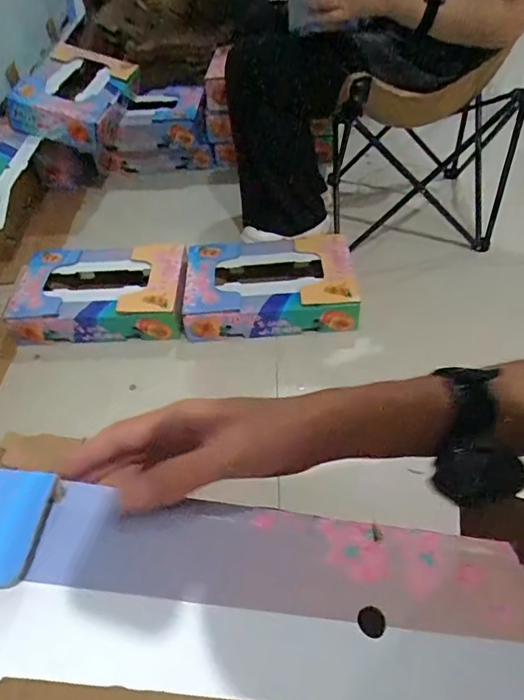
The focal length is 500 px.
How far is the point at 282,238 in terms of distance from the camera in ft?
4.128

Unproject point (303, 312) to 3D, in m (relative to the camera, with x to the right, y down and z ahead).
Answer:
(0.092, -0.083, 1.117)

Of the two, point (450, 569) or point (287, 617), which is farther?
point (450, 569)

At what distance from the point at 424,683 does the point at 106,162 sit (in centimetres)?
164.8

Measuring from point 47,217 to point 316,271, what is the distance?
82.4 cm

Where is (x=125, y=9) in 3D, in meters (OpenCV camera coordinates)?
(-0.468, -1.168, 1.712)

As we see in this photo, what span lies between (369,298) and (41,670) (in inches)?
44.62

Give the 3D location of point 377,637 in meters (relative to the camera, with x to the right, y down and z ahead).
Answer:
(0.058, 0.144, 0.251)

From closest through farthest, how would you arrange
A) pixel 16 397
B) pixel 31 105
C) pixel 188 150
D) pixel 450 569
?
pixel 450 569
pixel 16 397
pixel 31 105
pixel 188 150

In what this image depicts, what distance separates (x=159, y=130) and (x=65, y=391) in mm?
1012

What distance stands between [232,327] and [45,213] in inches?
28.74

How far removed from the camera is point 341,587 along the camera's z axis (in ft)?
0.864

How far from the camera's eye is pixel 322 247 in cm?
120.2

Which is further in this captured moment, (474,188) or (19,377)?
(474,188)

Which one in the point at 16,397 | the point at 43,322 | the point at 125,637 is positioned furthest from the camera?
the point at 43,322

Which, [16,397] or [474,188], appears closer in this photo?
[16,397]

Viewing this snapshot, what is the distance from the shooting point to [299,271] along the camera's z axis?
1.213m

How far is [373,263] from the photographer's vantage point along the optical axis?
1211 mm

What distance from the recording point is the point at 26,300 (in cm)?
117.2

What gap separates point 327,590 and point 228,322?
899mm

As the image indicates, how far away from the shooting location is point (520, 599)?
0.273 m

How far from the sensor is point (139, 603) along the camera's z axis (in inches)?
9.53

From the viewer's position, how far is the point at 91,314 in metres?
1.161
